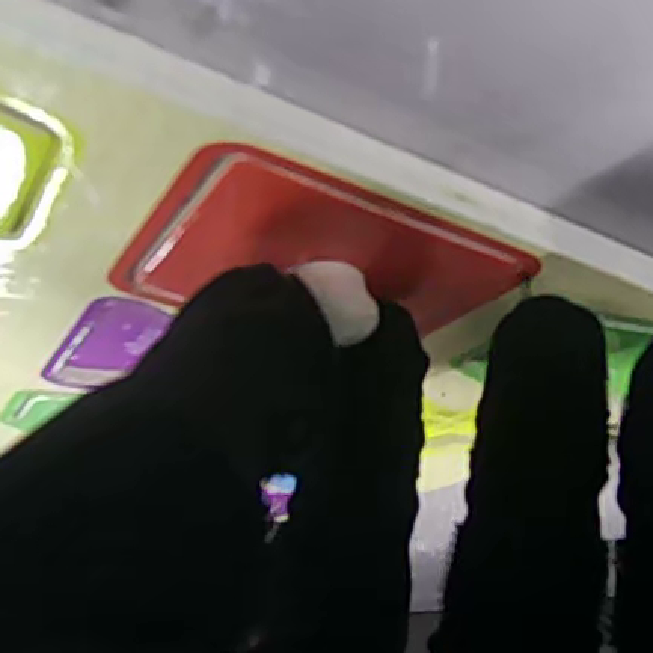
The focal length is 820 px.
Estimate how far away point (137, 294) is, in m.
0.13
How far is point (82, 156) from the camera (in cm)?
9.6
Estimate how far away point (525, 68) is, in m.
0.09
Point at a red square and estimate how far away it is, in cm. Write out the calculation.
Location: (254, 208)
Edges: (149, 217), (538, 263)
Span in pixels = sqrt((538 - 149)**2 + (263 - 217)**2) = 392 px
Physical span ~ 5.3 cm
Distance from the camera = focal length * physical span / span in pixels = 820 * 5.3 / 392 = 11.1 cm
